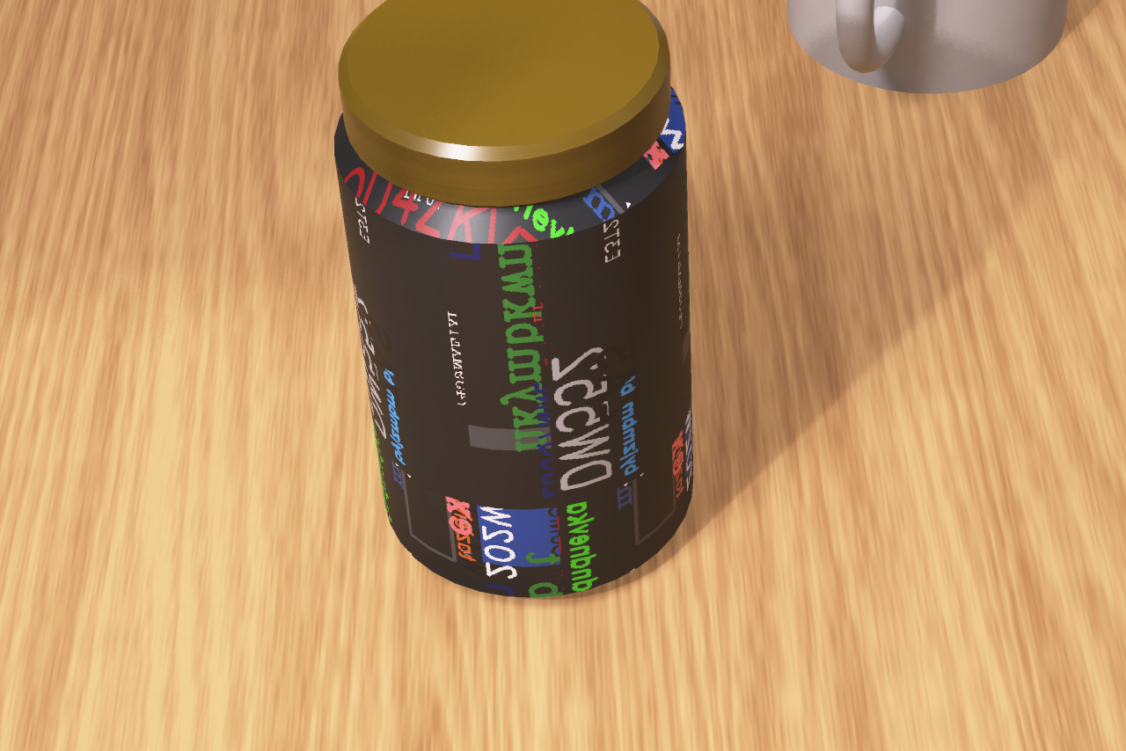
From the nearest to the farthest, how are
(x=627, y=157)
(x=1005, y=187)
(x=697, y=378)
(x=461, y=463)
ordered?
(x=627, y=157), (x=461, y=463), (x=697, y=378), (x=1005, y=187)

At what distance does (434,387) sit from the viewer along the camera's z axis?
0.512 m

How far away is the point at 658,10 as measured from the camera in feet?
2.374

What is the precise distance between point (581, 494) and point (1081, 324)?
156 millimetres

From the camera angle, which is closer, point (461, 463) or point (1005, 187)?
point (461, 463)

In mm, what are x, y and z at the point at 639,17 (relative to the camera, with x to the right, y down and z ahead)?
(15, -72, 498)

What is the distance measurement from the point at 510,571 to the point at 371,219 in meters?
0.095

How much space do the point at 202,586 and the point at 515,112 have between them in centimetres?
15.1

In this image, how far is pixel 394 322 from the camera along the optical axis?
507 mm

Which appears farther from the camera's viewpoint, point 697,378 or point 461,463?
point 697,378

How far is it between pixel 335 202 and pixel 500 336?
0.591ft

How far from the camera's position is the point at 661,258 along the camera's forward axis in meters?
0.504

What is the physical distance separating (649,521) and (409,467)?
0.055 m

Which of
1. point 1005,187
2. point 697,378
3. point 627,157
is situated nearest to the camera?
point 627,157

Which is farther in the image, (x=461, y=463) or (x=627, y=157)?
(x=461, y=463)

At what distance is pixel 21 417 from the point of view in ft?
2.000

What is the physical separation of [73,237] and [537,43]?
0.691ft

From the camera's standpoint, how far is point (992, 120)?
677mm

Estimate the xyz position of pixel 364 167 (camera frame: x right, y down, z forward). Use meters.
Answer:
(-0.040, -0.041, 0.493)

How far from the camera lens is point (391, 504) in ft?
1.832

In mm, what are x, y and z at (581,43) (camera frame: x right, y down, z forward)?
(4, -66, 493)

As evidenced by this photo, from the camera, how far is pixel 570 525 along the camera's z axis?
535 millimetres

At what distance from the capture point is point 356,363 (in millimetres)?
618
